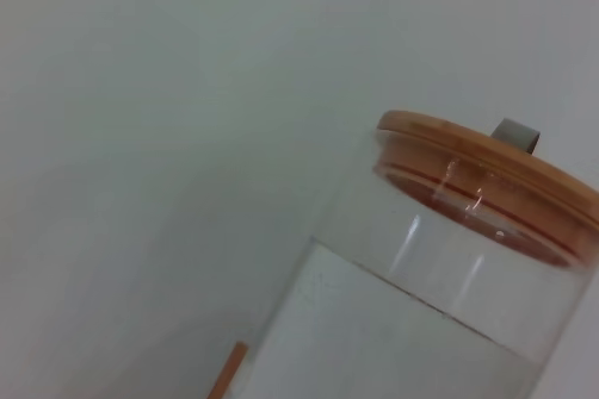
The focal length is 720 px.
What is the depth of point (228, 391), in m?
0.411
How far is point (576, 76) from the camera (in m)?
0.571
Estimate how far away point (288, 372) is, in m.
0.381
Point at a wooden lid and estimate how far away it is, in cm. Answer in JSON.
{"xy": [486, 185], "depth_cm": 35.9}
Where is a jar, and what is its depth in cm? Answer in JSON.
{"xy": [438, 284], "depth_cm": 36.8}
